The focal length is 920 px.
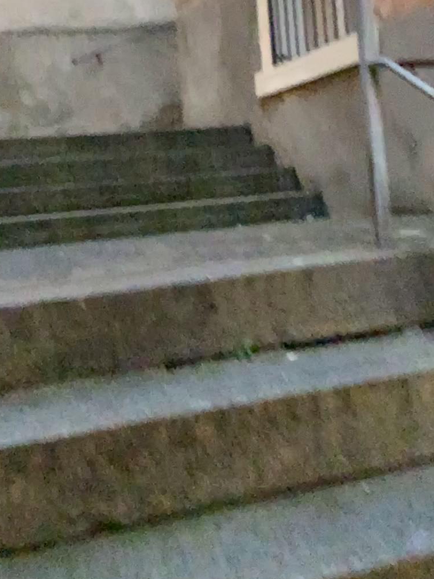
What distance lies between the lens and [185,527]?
151 centimetres

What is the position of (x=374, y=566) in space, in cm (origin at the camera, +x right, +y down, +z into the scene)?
(22, 38, 134)

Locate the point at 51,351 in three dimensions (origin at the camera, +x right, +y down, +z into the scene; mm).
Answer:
(-309, 113, 1739)

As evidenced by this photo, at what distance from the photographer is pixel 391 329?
6.61 ft

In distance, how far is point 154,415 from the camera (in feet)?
5.17

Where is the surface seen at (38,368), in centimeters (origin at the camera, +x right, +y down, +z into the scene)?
(-33, 14, 174)

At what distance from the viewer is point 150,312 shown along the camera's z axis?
1.81 metres

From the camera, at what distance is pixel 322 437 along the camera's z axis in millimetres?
1607

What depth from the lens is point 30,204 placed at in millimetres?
4828

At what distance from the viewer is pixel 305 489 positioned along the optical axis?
1.61 m

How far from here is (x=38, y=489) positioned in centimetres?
143

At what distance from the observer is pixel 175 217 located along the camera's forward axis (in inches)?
188
